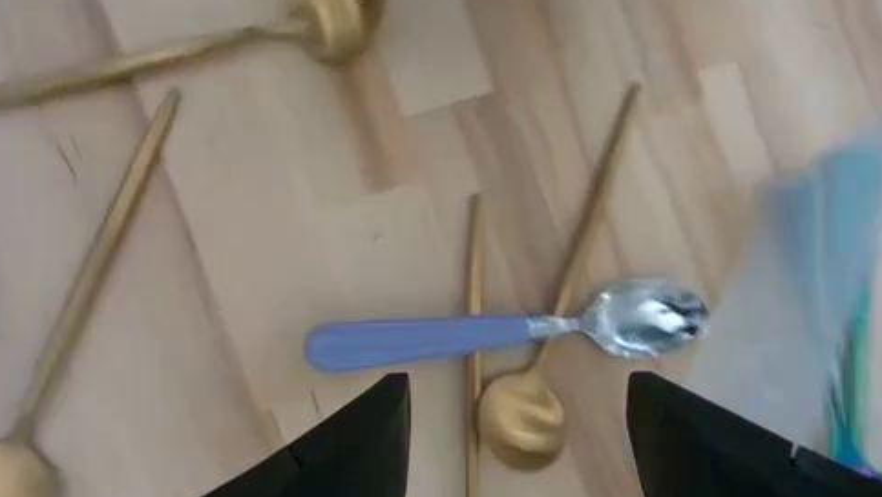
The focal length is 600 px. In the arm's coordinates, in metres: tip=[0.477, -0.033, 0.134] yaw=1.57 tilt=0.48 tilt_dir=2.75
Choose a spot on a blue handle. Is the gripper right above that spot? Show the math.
Blue handle: pixel (495, 333)
Spot straight below the gripper: (435, 362)
Offset right in the picture ≈ 0.022 m
Offset up in the picture ≈ 0.012 m
Picture right, in the arm's axes = (cos(yaw), sin(yaw)) = (cos(1.57), sin(1.57)) = (0.001, 1.000)
Picture up, in the arm's axes = (-sin(yaw), cos(yaw)) = (-1.000, 0.001)
Move = offset right × picture right + offset up × picture up = 0.022 × (0.001, 1.000) + 0.012 × (-1.000, 0.001) = (-0.012, 0.022) m
Target = tip + move = (0.477, -0.033) + (-0.012, 0.022) = (0.465, -0.011) m
Length of the move = √((-0.012)² + 0.022²) = 0.025 m
Lined up (within 0.02 m)? 0.025 ≥ 0.02, so no
